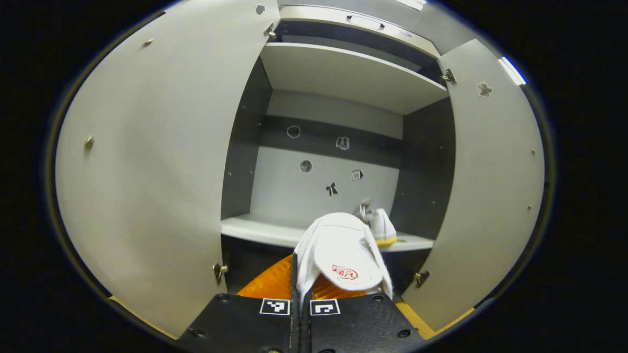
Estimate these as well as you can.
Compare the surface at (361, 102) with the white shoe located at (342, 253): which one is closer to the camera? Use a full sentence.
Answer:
Of the surface at (361, 102) and the white shoe located at (342, 253), the camera is closer to the white shoe located at (342, 253).
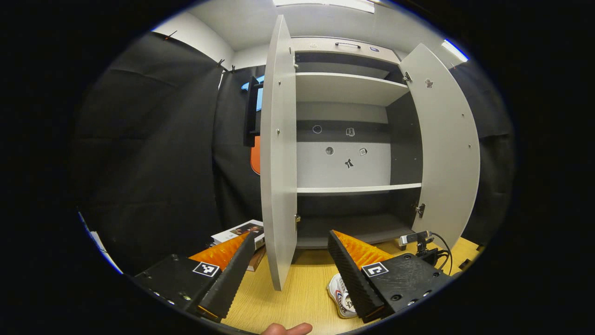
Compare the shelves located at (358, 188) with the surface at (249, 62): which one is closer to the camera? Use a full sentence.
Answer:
Of the shelves located at (358, 188) and the surface at (249, 62), the camera is closer to the shelves located at (358, 188).
